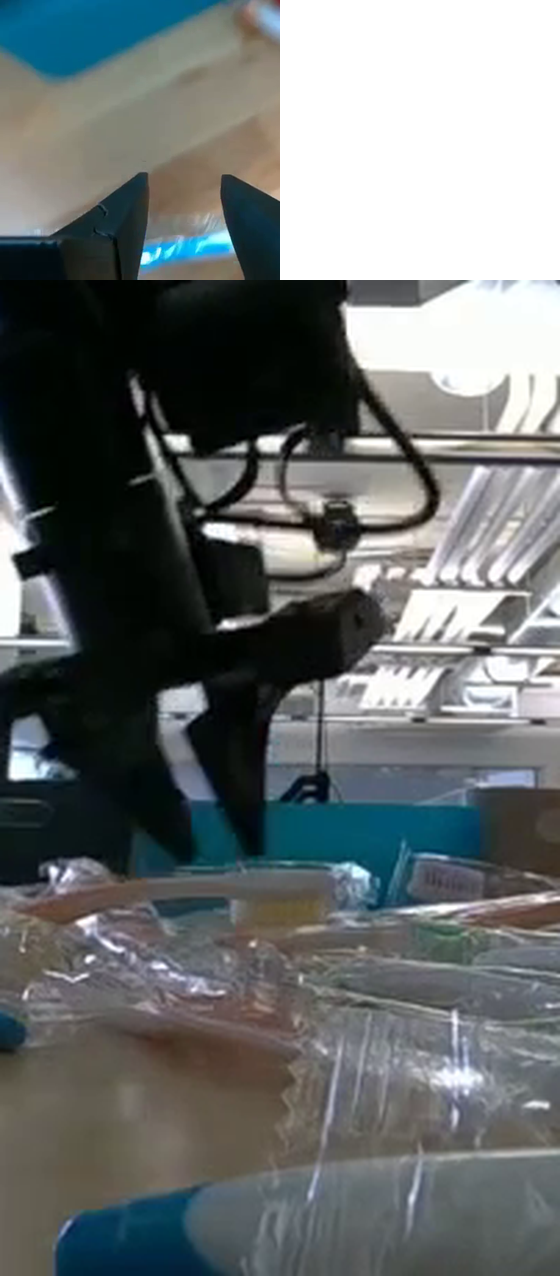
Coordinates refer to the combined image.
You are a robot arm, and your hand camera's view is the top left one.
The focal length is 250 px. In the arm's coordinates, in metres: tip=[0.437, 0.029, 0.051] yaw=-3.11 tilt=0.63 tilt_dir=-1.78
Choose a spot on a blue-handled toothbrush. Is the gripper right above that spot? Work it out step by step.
Blue-handled toothbrush: at (182, 248)
Where the gripper would land: (168, 191)
Gap right in the picture ≈ 0.007 m
Gap up in the picture ≈ -0.030 m
Picture right, in the arm's axes = (cos(yaw), sin(yaw)) = (cos(-3.11), sin(-3.11)) = (-1.000, -0.032)
Picture up, in the arm's axes = (-sin(yaw), cos(yaw)) = (0.032, -1.000)
Move = gap right × picture right + gap up × picture up = 0.007 × (-1.000, -0.032) + (-0.030) × (0.032, -1.000) = (-0.008, 0.030) m
Goal = tip + move = (0.437, 0.029) + (-0.008, 0.030) = (0.429, 0.059) m
Length of the move = √((-0.008)² + 0.030²) = 0.031 m
Lined up (within 0.02 m)? 0.031 ≥ 0.02, so no
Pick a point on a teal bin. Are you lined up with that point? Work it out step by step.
Teal bin: at (66, 32)
Where the gripper would land: (168, 191)
Gap right in the picture ≈ -0.054 m
Gap up in the picture ≈ 0.068 m
Picture right, in the arm's axes = (cos(yaw), sin(yaw)) = (cos(-3.11), sin(-3.11)) = (-1.000, -0.032)
Picture up, in the arm's axes = (-sin(yaw), cos(yaw)) = (0.032, -1.000)
Move = gap right × picture right + gap up × picture up = -0.054 × (-1.000, -0.032) + 0.068 × (0.032, -1.000) = (0.056, -0.066) m
Goal = tip + move = (0.437, 0.029) + (0.056, -0.066) = (0.493, -0.037) m
Length of the move = √(0.056² + (-0.066)²) = 0.087 m
Lined up (within 0.02 m)? 0.087 ≥ 0.02, so no
